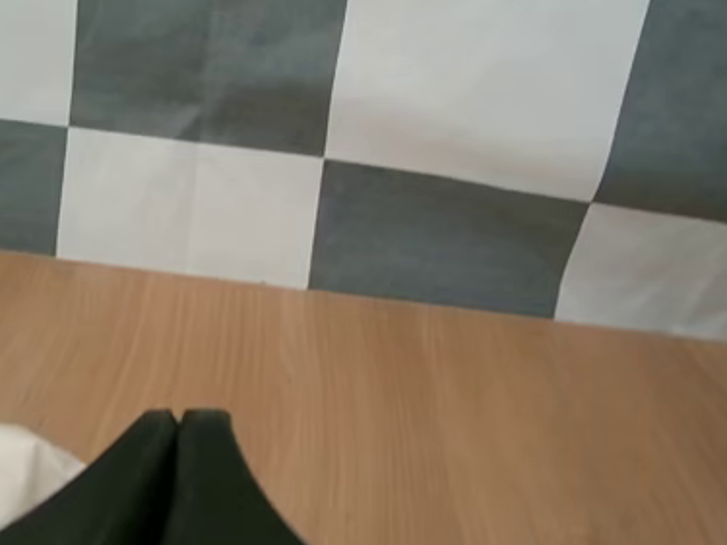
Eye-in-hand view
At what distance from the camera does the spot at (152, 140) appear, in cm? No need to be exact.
Depth: 44 centimeters.

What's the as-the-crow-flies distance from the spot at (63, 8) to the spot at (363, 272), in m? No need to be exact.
Close to 0.24 meters.

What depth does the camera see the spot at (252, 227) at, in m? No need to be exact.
I'd estimate 0.45 meters.

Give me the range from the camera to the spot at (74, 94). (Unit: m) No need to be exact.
Somewhere near 0.42 meters.

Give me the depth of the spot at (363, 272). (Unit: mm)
About 469 millimeters from the camera.

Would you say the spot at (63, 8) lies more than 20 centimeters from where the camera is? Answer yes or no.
yes

